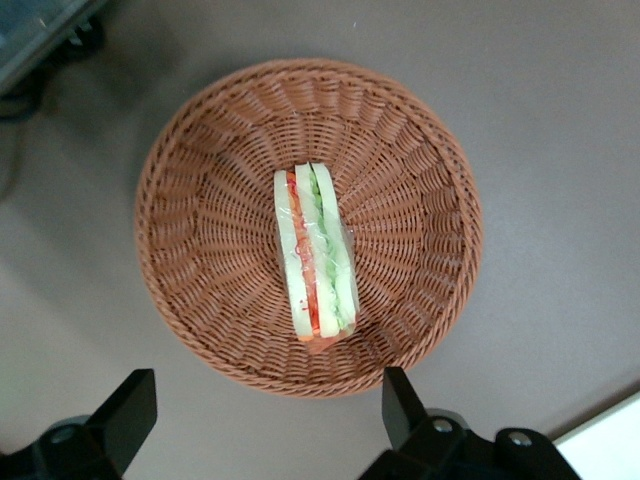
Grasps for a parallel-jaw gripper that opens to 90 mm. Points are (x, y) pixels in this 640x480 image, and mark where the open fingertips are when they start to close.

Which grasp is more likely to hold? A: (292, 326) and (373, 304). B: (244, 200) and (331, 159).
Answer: A

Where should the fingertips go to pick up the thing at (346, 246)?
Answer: [[279, 296], [363, 269]]

